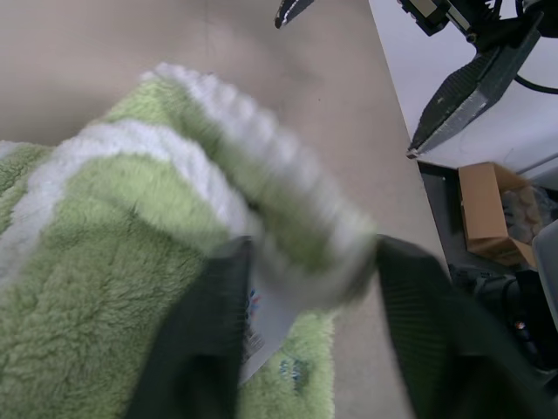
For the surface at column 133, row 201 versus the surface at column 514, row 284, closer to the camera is the surface at column 133, row 201.
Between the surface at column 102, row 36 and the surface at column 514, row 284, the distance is 13.4 in.
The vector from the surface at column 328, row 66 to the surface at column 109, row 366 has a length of 9.3 in.
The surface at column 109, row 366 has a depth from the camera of 3.0 in.
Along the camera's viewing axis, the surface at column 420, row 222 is 9.2 in out.
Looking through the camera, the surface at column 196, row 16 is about 8.3 in away.
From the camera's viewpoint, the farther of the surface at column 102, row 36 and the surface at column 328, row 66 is the surface at column 328, row 66.
